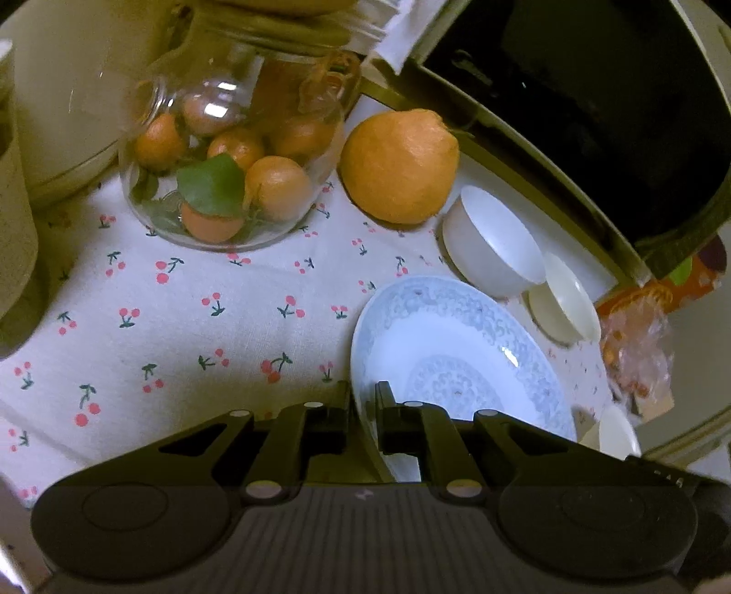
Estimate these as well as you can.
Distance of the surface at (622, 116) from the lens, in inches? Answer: 7.8 inches or so.
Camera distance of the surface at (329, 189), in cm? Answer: It's about 25.5 centimetres away.
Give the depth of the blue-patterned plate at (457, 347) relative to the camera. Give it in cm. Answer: The camera is 21.9 centimetres from the blue-patterned plate at (457, 347).
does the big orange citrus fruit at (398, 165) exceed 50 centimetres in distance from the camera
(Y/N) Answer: N
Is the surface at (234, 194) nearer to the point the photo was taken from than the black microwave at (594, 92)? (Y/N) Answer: Y
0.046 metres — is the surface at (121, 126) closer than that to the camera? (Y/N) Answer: N
